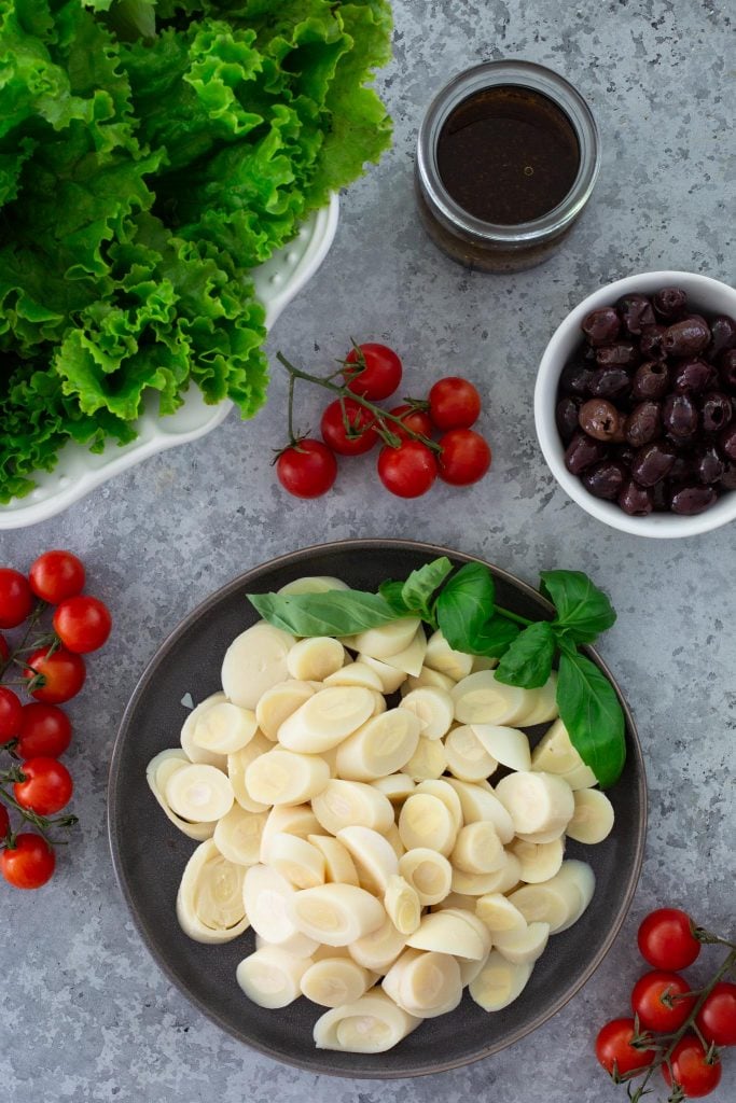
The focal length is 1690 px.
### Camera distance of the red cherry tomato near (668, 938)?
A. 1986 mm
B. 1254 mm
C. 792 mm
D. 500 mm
C. 792 mm

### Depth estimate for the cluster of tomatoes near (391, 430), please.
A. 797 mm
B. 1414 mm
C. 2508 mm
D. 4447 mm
A. 797 mm

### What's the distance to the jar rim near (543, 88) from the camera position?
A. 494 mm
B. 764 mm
B. 764 mm

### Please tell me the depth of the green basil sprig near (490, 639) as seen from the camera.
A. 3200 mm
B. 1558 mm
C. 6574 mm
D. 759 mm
D. 759 mm

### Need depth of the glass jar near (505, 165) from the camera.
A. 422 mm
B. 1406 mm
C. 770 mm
C. 770 mm

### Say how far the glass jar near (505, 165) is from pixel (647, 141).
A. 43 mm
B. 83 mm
B. 83 mm

